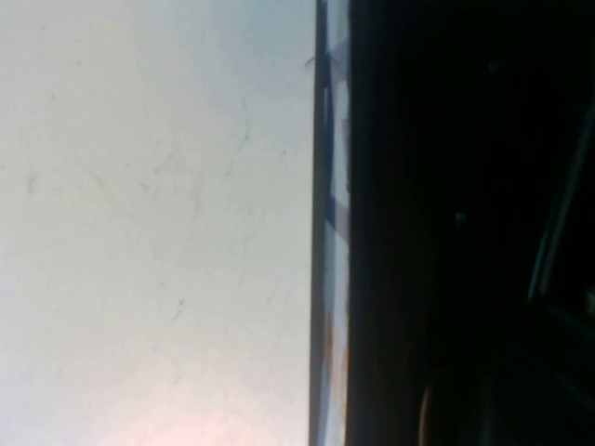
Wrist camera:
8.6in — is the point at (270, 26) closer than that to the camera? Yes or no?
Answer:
yes
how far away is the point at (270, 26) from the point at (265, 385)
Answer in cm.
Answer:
roughly 9.2cm
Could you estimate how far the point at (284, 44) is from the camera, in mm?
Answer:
roughly 137mm
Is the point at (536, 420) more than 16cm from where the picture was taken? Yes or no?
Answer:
no
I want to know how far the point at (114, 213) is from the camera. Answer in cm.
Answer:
roughly 14.0cm
